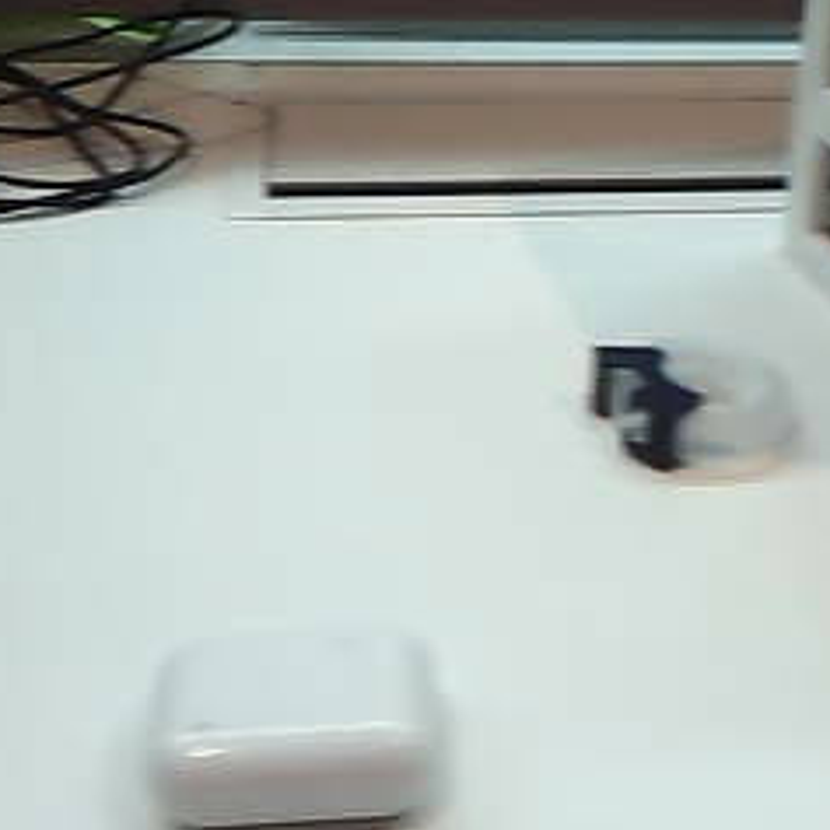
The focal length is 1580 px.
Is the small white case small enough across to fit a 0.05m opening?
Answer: yes
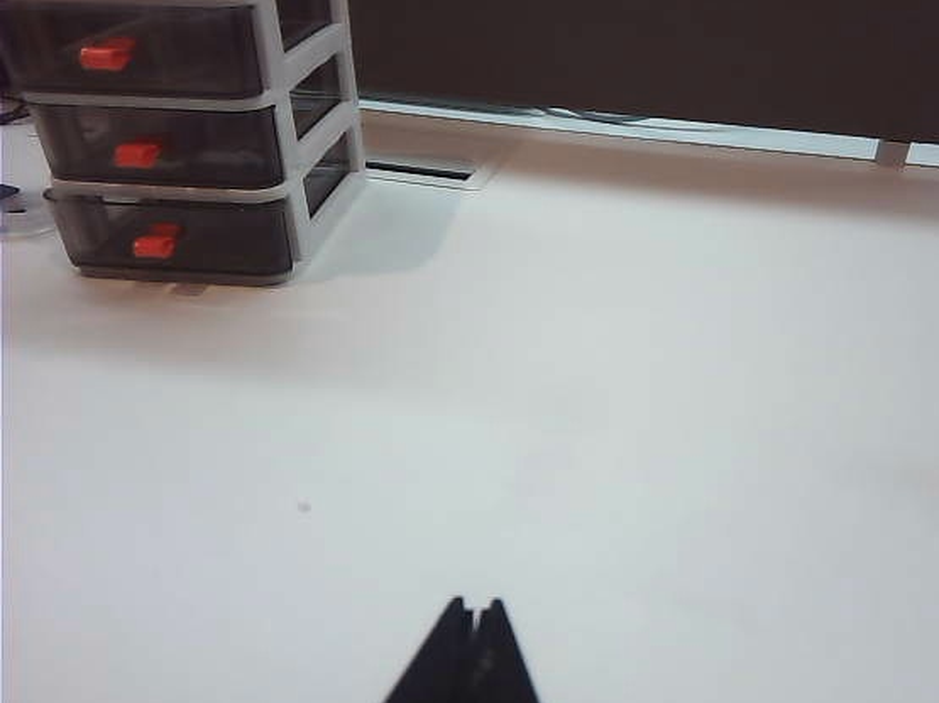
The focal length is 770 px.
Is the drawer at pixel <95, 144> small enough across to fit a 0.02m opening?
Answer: no
